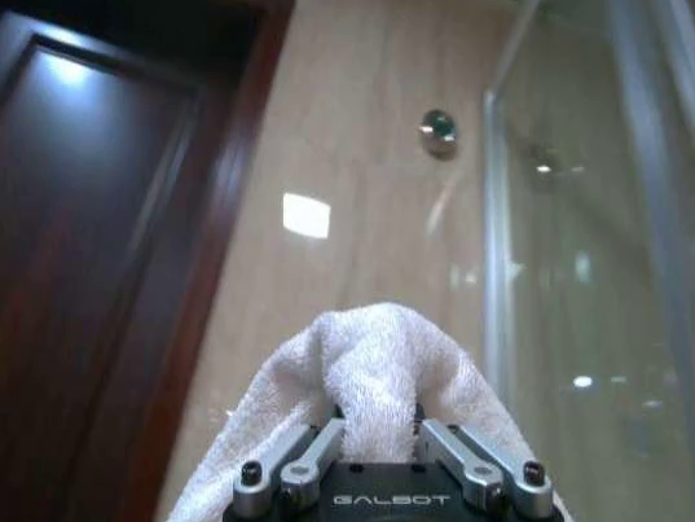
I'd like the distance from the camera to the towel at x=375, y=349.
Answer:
20.4 centimetres
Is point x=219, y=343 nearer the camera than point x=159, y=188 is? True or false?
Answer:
true
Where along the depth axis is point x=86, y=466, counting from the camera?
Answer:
72.0 centimetres
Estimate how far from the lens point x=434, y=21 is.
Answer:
116.8 centimetres
